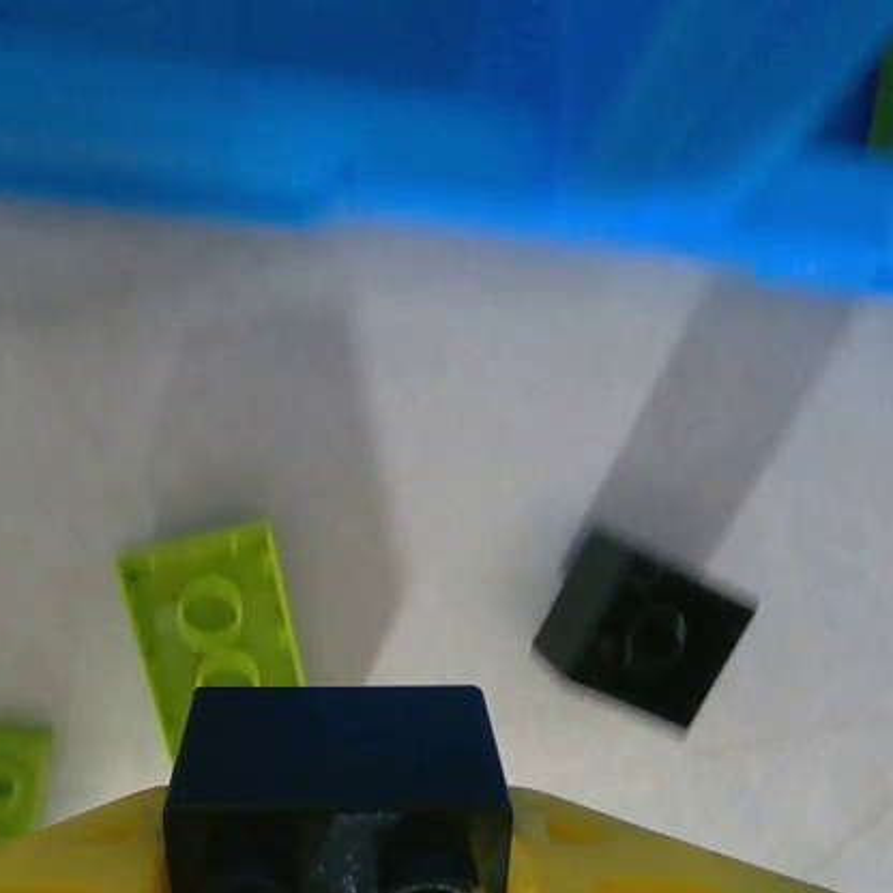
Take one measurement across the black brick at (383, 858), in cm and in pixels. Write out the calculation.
Physical size: about 3.1 cm
Edges: (166, 858), (507, 858)
Size in pixels = 507 - 166 = 341 px
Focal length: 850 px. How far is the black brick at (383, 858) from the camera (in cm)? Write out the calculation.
Depth = focal length * physical size / size in pixels = 850 * 3.1 / 341 = 7.7 cm
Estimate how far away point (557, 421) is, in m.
0.181
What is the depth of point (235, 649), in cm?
17.1
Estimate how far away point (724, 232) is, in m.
0.120
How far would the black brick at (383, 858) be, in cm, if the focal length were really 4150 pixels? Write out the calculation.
Depth = focal length * physical size / size in pixels = 4150 * 3.1 / 341 = 37.7 cm
